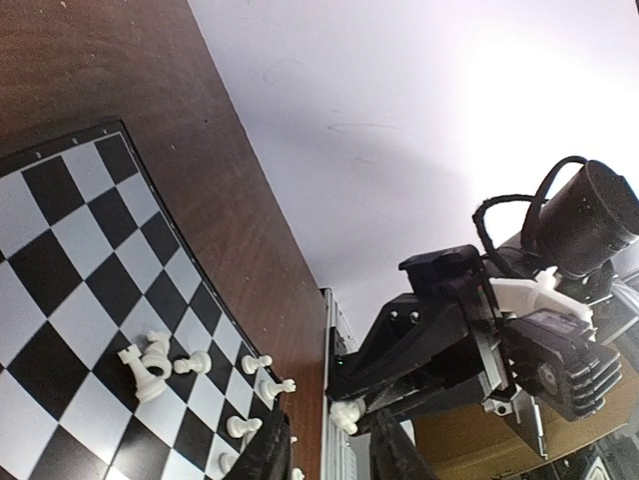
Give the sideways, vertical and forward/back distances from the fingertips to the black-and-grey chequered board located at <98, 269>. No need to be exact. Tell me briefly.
12 centimeters left, 2 centimeters up and 7 centimeters forward, gripper frame.
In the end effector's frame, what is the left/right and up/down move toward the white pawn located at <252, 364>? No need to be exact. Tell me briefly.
Move 7 centimeters left and 11 centimeters down.
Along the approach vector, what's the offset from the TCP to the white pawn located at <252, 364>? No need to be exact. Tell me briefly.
About 14 centimeters, forward only.
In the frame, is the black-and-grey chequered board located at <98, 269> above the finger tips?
Yes.
